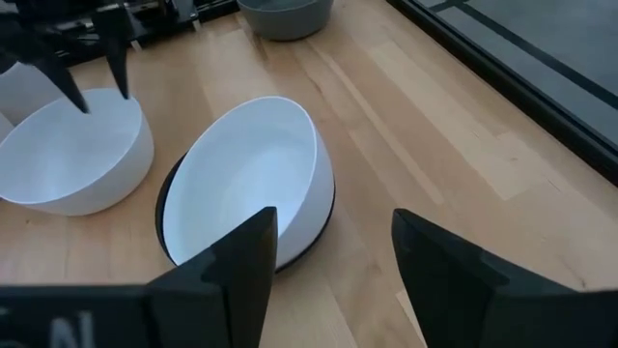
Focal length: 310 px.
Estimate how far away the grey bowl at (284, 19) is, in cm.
47.8
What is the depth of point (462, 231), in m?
0.29
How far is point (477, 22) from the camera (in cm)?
193.0
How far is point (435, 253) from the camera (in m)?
0.08
